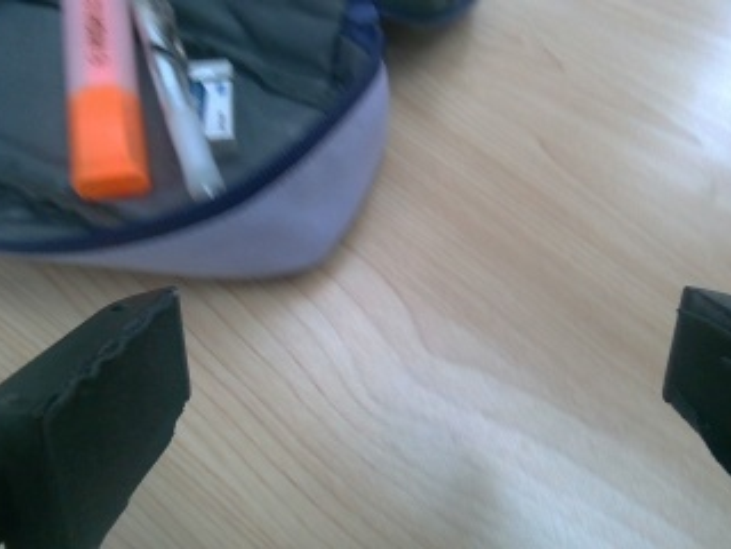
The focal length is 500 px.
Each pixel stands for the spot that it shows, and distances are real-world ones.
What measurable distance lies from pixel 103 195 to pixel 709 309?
0.183 m

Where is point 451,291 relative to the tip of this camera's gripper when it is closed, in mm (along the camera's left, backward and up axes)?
(-19, -68, 0)

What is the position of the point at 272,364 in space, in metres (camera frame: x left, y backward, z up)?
(0.030, -0.166, -0.030)

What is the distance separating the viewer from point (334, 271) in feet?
0.599

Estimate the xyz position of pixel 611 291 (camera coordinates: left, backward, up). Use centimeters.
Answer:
(-9.2, -18.2, -0.6)

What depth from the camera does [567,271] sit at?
0.608 feet

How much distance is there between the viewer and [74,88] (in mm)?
190

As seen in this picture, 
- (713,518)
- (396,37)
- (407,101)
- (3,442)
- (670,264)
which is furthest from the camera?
(396,37)

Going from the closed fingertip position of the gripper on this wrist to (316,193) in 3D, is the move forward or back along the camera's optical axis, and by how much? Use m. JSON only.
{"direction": "forward", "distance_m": 0.048}

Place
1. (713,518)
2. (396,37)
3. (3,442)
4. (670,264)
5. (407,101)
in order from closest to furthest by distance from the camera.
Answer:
(3,442) < (713,518) < (670,264) < (407,101) < (396,37)

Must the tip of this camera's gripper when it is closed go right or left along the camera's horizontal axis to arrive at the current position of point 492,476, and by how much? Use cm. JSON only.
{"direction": "right", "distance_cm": 2.7}

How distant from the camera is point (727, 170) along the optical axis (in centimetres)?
21.2

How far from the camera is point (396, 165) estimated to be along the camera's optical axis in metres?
0.207

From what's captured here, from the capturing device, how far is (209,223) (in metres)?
0.144

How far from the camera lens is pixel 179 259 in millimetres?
154

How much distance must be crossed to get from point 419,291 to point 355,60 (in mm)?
99

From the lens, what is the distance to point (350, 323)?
17.3cm

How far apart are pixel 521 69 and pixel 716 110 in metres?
0.094

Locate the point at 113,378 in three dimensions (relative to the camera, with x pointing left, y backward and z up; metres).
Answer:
(0.035, -0.069, -0.014)

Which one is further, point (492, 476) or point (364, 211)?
point (364, 211)

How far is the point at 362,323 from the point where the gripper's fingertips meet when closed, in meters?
0.064

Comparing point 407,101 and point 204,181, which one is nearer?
point 204,181

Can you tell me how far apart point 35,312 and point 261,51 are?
14.1 centimetres

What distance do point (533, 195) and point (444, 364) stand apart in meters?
0.083

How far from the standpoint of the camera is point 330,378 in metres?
0.164

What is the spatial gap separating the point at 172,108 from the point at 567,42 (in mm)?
194

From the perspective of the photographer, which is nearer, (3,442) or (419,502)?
(3,442)
